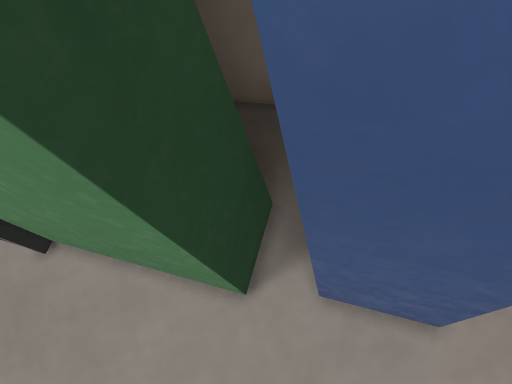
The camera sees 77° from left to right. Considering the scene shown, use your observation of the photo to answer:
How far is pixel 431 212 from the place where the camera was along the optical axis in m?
0.292

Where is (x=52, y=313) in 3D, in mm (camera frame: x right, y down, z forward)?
(-653, 390, 1036)

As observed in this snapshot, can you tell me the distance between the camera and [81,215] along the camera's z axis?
52.8 centimetres

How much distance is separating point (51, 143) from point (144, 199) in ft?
0.494

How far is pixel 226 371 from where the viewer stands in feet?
2.803

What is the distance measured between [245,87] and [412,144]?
3.445 ft

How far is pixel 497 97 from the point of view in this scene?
0.165 m

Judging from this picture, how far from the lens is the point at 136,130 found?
1.272ft

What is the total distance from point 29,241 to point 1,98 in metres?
1.037

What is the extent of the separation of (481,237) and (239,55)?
941 millimetres

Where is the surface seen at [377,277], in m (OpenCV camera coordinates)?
(0.205, 0.144, 0.544)

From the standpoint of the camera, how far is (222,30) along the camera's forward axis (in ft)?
3.254

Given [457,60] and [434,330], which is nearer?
[457,60]

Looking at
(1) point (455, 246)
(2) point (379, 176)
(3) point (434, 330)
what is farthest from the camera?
(3) point (434, 330)

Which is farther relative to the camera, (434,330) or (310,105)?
(434,330)

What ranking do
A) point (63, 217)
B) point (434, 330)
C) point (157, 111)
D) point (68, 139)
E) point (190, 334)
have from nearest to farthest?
point (68, 139) < point (157, 111) < point (63, 217) < point (434, 330) < point (190, 334)

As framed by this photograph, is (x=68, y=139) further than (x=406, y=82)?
Yes

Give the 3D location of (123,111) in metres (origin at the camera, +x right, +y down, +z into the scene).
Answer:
(-0.149, -0.090, 0.363)

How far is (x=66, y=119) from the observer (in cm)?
29.7

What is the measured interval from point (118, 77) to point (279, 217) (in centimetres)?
73.8

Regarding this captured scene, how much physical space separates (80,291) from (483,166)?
1155 millimetres

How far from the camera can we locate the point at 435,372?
760mm

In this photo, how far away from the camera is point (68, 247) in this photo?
1.138m
